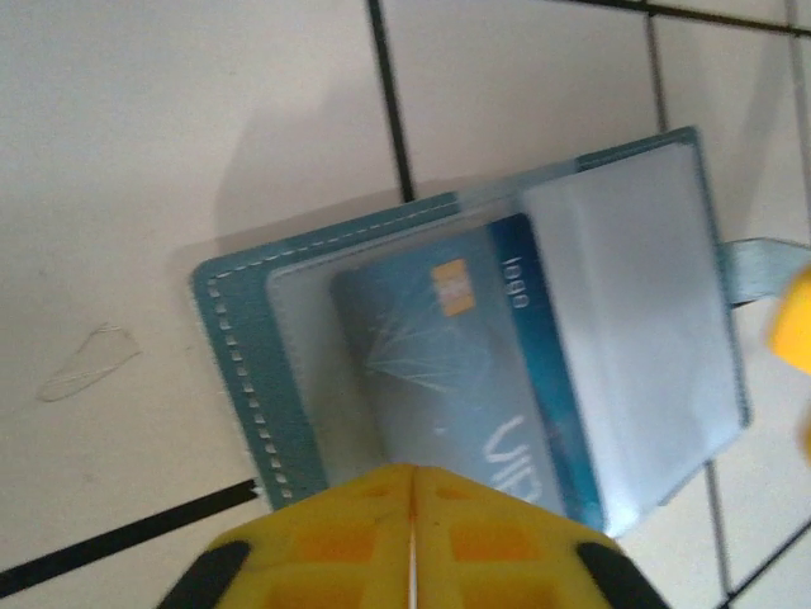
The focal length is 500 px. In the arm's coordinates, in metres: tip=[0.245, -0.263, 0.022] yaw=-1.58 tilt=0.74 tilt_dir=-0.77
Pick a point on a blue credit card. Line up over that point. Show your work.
Blue credit card: pixel (432, 314)
Spot straight below the gripper: (377, 473)
Gap right in the image ≈ 0.007 m
Gap up in the image ≈ 0.034 m
Image right, in the arm's axes = (cos(yaw), sin(yaw)) = (cos(-1.58), sin(-1.58)) = (-0.009, -1.000)
Image up, in the arm's axes = (-sin(yaw), cos(yaw)) = (1.000, -0.009)
Move = gap right × image right + gap up × image up = 0.007 × (-0.009, -1.000) + 0.034 × (1.000, -0.009) = (0.034, -0.007) m
New position = tip + move = (0.245, -0.263) + (0.034, -0.007) = (0.279, -0.270) m
Distance to move = √(0.034² + (-0.007)²) = 0.035 m
Lined up before the move (within 0.02 m)? 0.035 ≥ 0.02, so no
